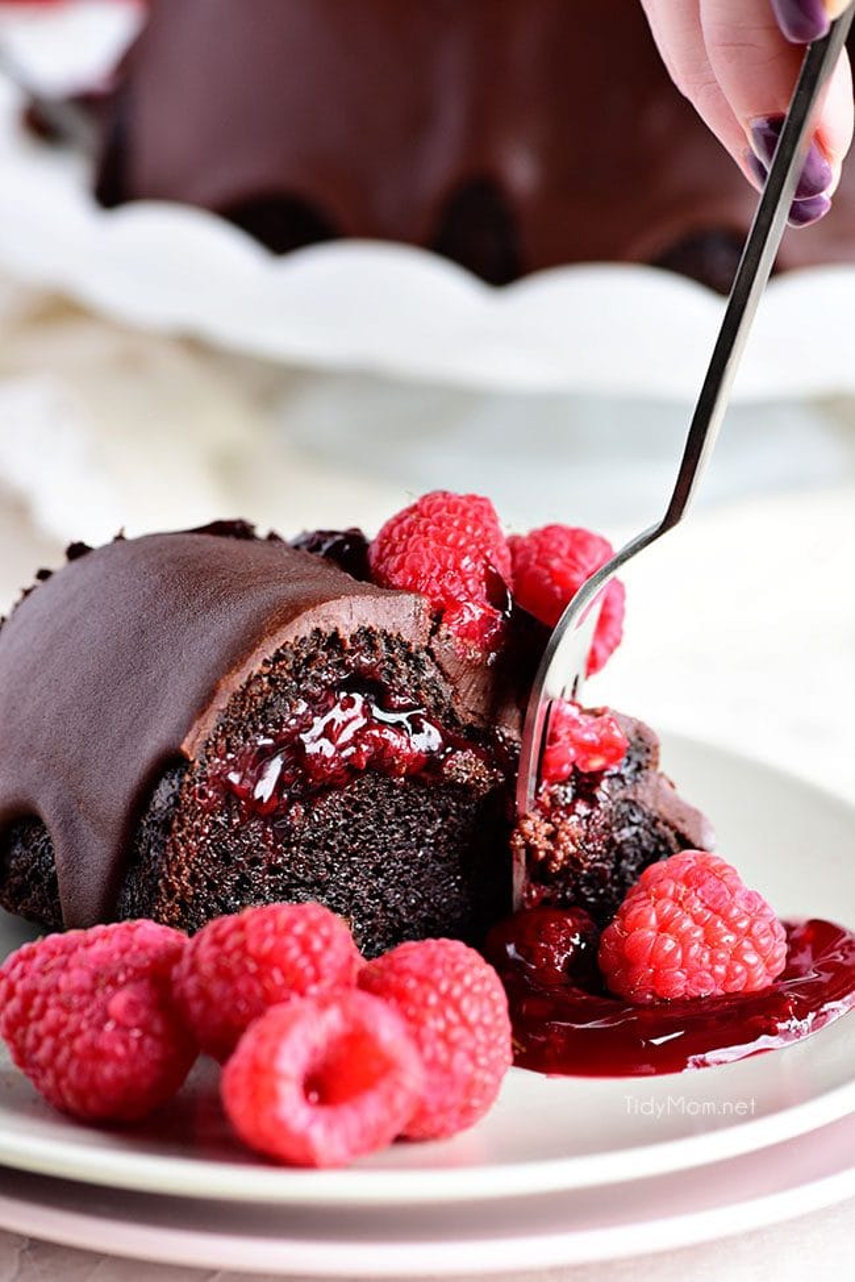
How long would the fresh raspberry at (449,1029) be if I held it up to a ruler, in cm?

2.3 cm

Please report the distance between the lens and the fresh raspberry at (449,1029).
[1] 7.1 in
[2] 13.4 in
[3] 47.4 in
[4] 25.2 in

[2]

